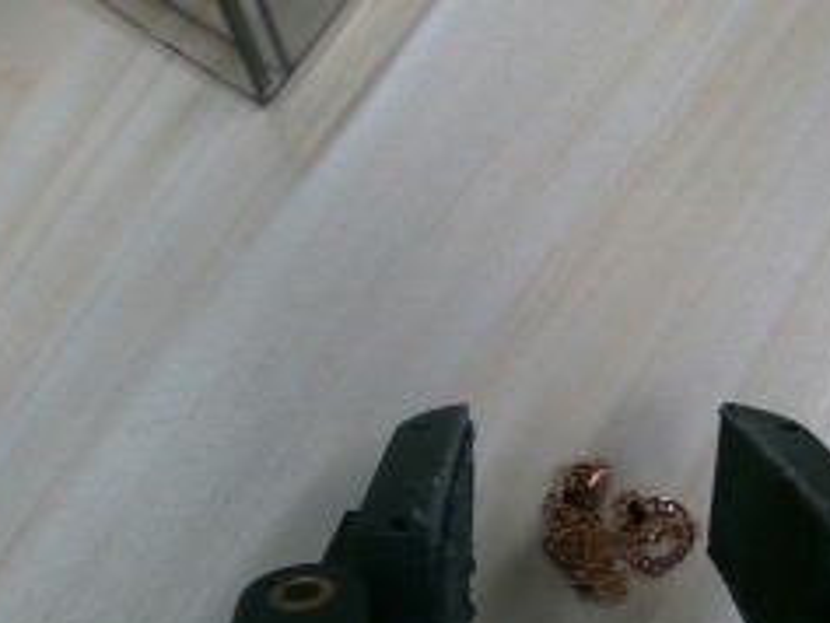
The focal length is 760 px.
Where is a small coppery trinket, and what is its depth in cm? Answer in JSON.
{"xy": [593, 551], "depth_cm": 12.0}
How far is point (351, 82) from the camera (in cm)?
13.3
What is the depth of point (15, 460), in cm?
12.0
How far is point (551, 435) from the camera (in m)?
0.125
